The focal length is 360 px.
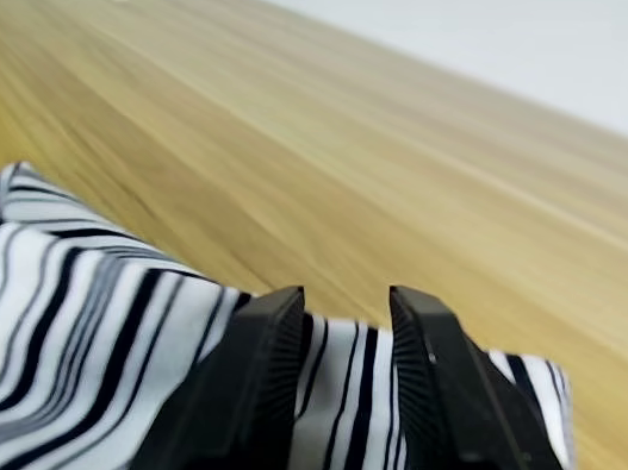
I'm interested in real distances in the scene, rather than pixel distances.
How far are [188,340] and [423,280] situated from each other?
0.377 feet

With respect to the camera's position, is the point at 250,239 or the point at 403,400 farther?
the point at 250,239

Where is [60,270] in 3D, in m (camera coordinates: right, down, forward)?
(-0.079, 0.011, 0.111)

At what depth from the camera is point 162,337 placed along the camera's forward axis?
10.1 cm

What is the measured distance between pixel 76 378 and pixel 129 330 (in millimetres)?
18

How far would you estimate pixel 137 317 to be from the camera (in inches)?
4.03

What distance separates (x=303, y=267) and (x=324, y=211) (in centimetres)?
4.8

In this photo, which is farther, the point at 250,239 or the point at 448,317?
the point at 250,239

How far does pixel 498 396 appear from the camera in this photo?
59 millimetres

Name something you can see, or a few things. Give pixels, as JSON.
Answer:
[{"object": "striped cloth", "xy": [69, 321]}]

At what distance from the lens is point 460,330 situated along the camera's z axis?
7.1cm

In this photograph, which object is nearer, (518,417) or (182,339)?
(518,417)

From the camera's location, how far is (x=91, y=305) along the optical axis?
104 millimetres

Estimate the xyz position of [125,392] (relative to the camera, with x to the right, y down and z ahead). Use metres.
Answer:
(-0.051, 0.043, 0.094)

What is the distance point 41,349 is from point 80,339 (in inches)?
0.44

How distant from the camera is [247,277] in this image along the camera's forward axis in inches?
5.97

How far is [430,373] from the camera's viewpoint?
62mm

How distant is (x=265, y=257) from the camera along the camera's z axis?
0.541 ft
